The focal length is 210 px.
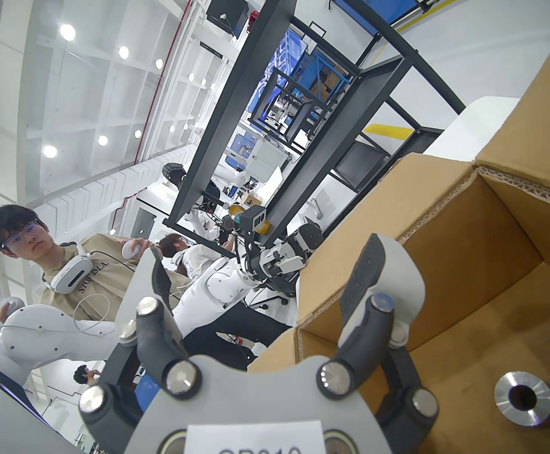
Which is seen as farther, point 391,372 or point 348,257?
point 348,257

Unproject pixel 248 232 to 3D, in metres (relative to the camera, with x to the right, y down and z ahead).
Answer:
(-0.039, 0.013, 0.416)

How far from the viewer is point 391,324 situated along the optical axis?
70mm

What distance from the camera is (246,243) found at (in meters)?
0.43

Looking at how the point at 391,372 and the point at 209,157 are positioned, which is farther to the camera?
the point at 209,157

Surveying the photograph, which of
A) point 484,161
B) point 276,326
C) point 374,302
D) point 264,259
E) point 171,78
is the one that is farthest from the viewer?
point 171,78

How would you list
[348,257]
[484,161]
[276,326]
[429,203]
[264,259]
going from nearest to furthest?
[484,161], [429,203], [348,257], [264,259], [276,326]

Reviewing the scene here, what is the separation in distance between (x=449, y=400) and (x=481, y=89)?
1769 millimetres

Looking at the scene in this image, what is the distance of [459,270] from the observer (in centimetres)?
20.1

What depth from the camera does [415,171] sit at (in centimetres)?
21.1

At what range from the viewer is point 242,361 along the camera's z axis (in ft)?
2.84

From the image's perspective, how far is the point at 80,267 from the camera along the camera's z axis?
0.80m

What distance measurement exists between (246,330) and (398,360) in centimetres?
93.8

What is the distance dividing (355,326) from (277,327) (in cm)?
102.0

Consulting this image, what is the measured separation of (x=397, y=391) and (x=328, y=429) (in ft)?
0.11

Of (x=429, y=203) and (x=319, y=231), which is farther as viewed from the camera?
(x=319, y=231)

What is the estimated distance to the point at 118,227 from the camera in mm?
5046

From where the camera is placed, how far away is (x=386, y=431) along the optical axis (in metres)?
0.06

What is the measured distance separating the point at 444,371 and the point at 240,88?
693mm

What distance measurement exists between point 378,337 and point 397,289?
2.1 centimetres

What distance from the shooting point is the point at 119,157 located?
15.048ft

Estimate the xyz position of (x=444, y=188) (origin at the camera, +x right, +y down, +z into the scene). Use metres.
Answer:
(0.147, -0.032, 0.164)

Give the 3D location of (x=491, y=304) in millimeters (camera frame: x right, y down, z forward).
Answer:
(251, 85, 213)
